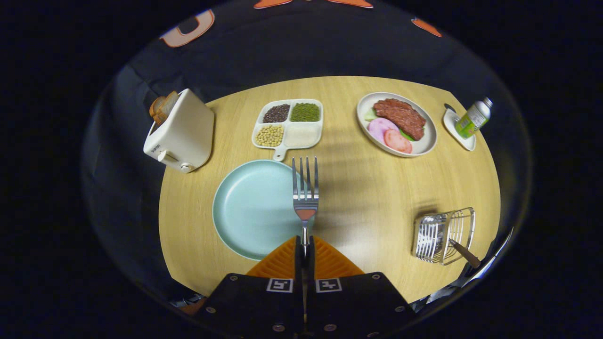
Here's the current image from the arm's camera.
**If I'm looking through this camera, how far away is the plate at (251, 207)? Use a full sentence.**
The plate at (251, 207) is at a depth of 0.285 meters.

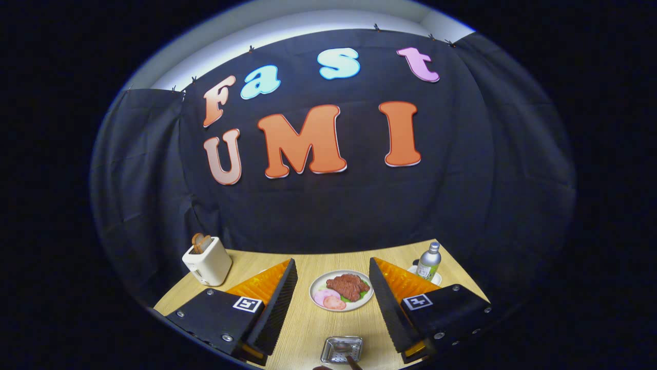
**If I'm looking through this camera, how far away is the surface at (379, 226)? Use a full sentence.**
The surface at (379, 226) is at a depth of 0.745 meters.

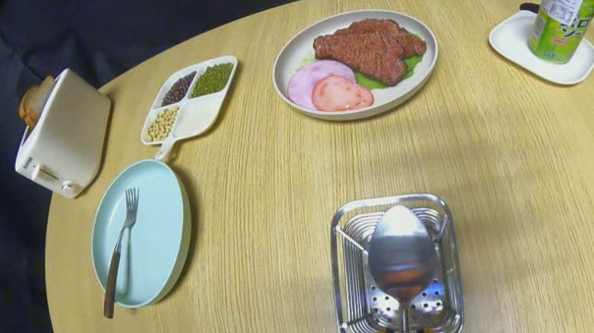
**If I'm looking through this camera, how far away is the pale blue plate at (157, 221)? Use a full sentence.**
The pale blue plate at (157, 221) is at a depth of 0.388 meters.

